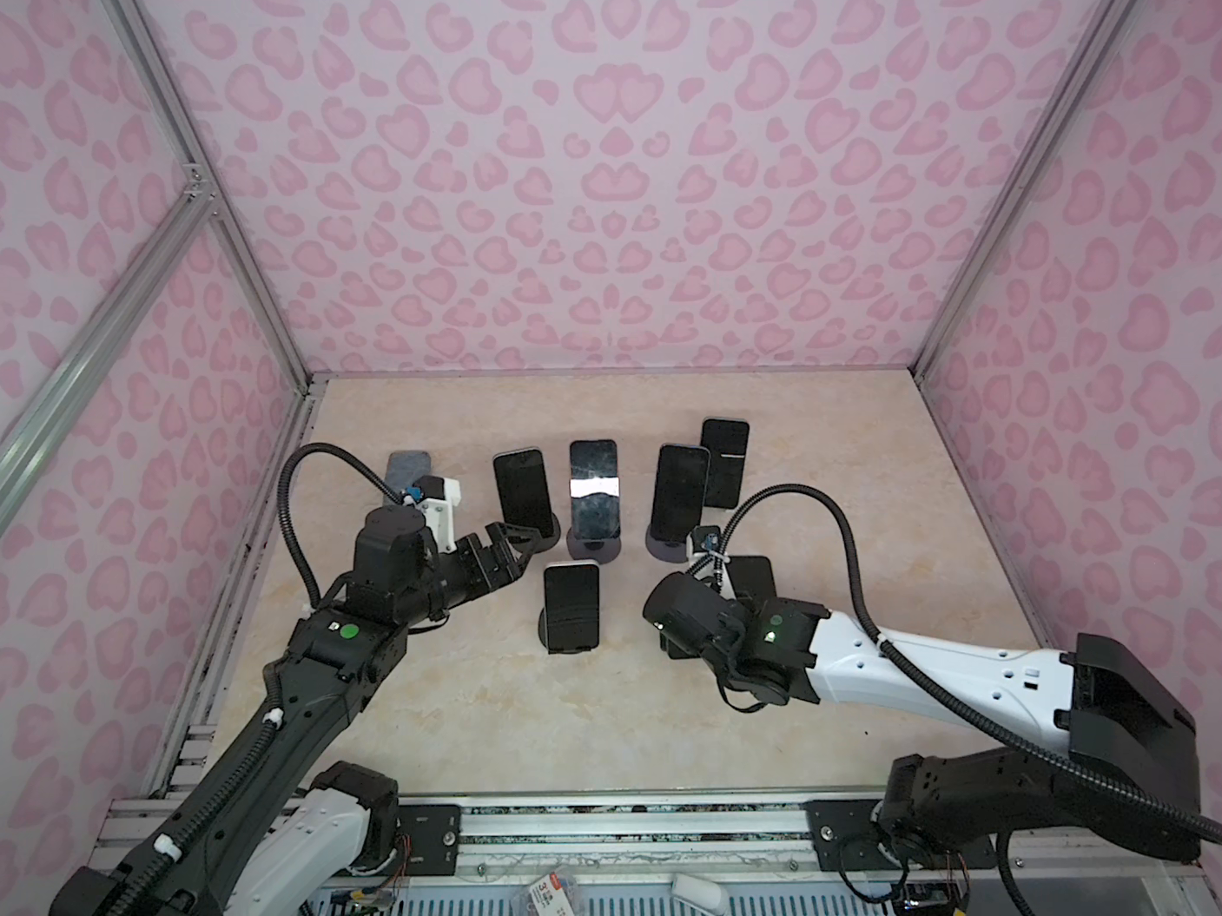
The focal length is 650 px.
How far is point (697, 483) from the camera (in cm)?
91.5
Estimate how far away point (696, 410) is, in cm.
117.7
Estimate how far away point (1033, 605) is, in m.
0.988
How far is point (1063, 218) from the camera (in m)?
0.922
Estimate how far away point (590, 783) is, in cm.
79.4
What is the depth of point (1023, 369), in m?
1.011
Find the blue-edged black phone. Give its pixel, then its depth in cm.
(679, 502), 91.6 cm
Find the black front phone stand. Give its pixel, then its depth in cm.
(553, 649), 86.0 cm
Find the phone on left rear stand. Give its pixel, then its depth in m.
(523, 479), 0.913 m
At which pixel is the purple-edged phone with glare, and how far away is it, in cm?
(595, 484), 94.2 cm
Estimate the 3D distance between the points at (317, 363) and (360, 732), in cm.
69.7
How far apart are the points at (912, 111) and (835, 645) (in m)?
0.763
